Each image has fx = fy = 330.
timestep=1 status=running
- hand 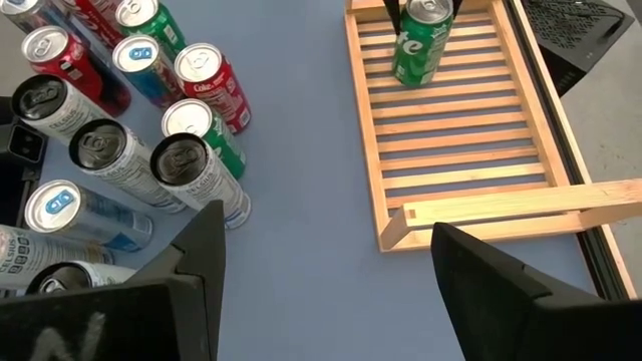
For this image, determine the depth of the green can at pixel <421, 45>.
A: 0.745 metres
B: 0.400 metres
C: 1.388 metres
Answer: B
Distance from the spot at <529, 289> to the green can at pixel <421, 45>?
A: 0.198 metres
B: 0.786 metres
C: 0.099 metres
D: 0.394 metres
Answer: D
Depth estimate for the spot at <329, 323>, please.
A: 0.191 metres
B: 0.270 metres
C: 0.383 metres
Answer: C
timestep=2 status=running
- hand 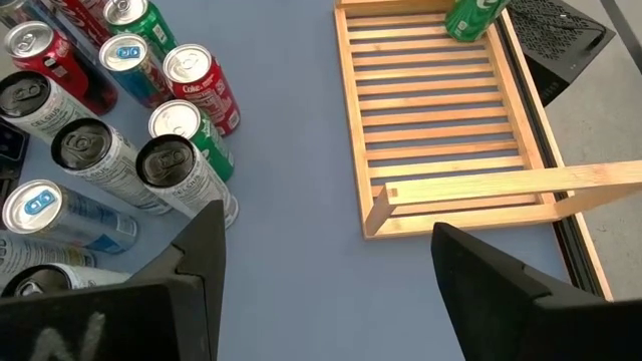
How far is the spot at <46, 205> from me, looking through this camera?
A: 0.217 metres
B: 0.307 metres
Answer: B
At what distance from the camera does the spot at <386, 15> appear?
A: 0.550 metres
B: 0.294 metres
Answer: A
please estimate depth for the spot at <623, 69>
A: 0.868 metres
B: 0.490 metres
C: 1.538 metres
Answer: C
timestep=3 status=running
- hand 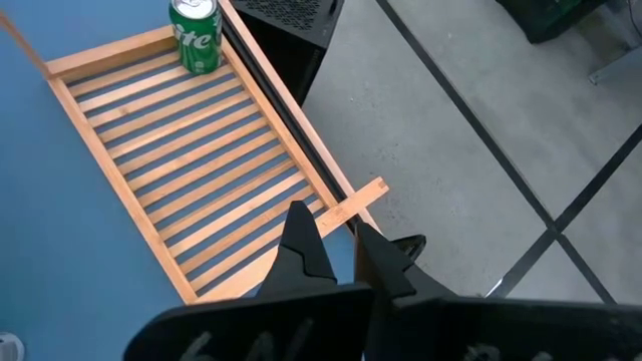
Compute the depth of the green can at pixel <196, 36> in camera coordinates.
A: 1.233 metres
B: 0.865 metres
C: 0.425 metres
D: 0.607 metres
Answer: C
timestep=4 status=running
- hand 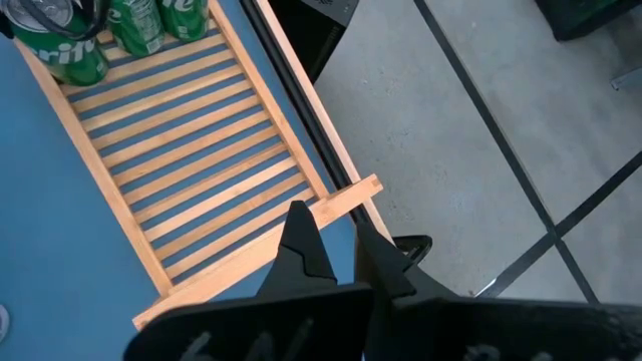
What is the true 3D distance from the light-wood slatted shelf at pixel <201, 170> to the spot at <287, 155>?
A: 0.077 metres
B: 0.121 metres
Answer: B
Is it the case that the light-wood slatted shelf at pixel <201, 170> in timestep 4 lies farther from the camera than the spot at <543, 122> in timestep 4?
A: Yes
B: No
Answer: B
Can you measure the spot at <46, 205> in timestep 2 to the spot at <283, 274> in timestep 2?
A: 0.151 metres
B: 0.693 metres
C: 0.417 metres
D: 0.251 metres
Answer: D
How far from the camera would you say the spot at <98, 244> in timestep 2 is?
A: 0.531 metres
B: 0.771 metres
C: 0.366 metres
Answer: C
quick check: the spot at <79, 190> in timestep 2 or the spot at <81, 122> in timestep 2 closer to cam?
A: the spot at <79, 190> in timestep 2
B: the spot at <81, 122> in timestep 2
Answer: B
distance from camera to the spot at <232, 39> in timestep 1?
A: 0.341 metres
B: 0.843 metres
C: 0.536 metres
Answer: C
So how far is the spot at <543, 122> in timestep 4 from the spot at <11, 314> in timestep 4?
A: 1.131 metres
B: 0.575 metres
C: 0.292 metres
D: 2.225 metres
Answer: D
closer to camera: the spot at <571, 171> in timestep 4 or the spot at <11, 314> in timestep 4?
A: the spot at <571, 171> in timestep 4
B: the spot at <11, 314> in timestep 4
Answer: B
